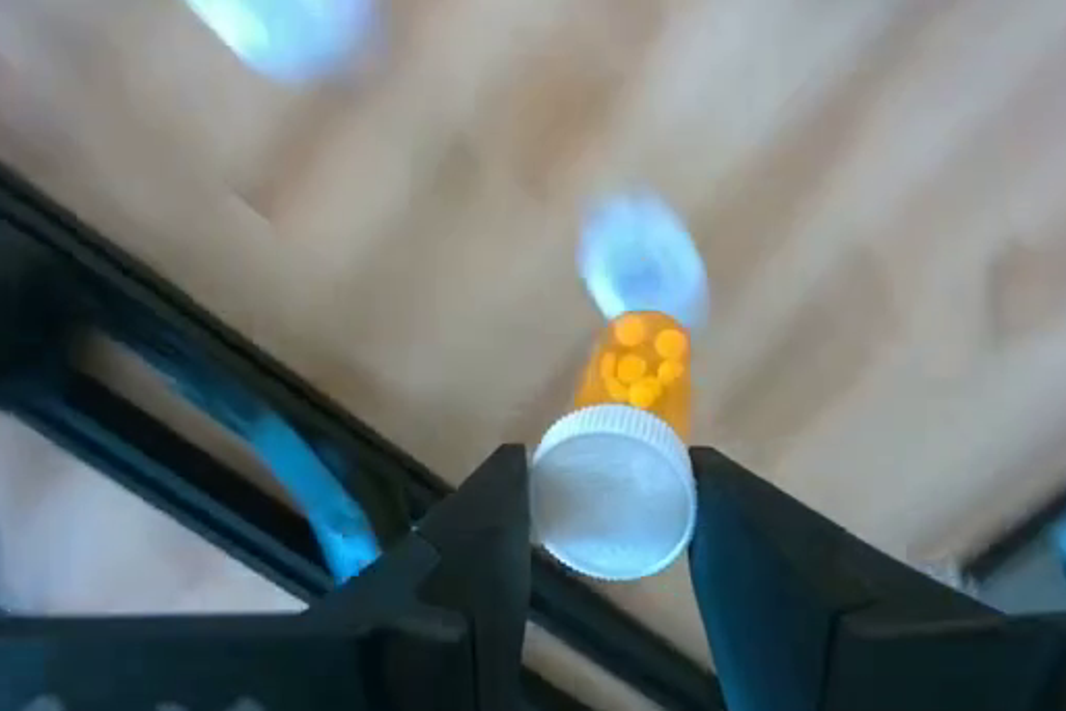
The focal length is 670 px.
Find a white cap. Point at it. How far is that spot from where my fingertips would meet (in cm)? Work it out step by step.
Where the fingertips would meet: pixel (609, 476), depth: about 11.0 cm
White cap: pixel (612, 473), depth: about 9.9 cm
Ahead = object depth - fingertip depth = 9.9 - 11.0 = -1.1 cm
Right of the fingertips: about 0.0 cm
Down from the fingertips: about -0.2 cm
Straight-line distance = sqrt(ahead^2 + right^2 + down^2) = sqrt((-1.1)^2 + 0.0^2 + (-0.2)^2) = 1.1 cm
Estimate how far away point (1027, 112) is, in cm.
23.9
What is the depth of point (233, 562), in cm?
30.8
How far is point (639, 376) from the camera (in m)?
0.139
